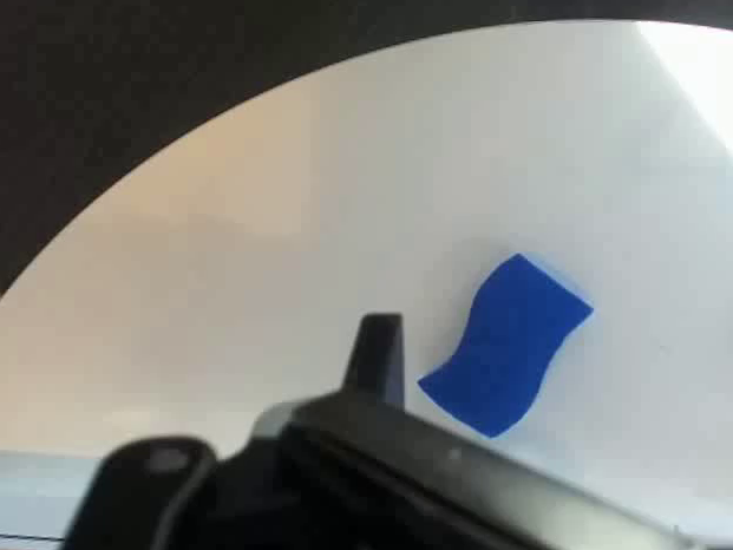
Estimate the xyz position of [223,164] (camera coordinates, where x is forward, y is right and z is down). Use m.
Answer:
(0.553, -0.088, -0.069)

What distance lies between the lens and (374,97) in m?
0.53

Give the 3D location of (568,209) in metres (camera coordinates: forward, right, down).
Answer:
(0.547, 0.130, -0.042)

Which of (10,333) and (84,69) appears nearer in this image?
(10,333)

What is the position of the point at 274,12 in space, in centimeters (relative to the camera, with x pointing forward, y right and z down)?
(128.5, -13.4, -38.8)

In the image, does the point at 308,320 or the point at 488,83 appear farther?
the point at 308,320

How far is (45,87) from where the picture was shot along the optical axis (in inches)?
53.45

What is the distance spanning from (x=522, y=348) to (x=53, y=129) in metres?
1.03

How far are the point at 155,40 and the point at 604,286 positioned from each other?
959 millimetres

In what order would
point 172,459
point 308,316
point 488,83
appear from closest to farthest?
point 172,459, point 488,83, point 308,316

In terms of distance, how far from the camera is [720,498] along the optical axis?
0.59 meters

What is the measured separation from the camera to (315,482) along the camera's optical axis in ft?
0.36

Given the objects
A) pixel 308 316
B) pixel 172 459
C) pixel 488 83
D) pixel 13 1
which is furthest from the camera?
pixel 13 1

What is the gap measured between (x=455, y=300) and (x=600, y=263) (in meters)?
0.10

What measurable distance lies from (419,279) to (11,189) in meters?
1.03

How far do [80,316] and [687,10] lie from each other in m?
0.99

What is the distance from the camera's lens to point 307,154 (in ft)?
1.79

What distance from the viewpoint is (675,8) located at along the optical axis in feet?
3.97

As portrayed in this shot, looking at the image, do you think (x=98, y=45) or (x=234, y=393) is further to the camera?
(x=98, y=45)

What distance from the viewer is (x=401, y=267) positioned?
56.5 centimetres

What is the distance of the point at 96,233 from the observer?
57.5cm

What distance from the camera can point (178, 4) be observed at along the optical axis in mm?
1298
